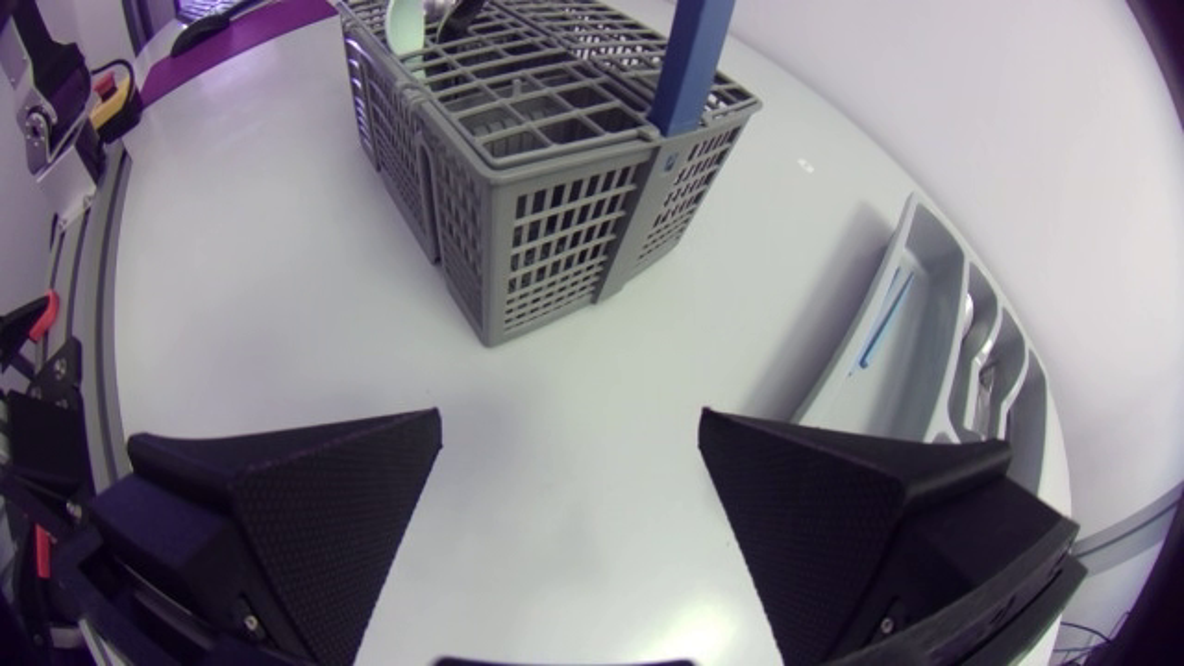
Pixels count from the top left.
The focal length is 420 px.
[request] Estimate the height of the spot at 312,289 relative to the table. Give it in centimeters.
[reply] 0.0 centimeters
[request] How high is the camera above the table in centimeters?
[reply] 19.7 centimeters
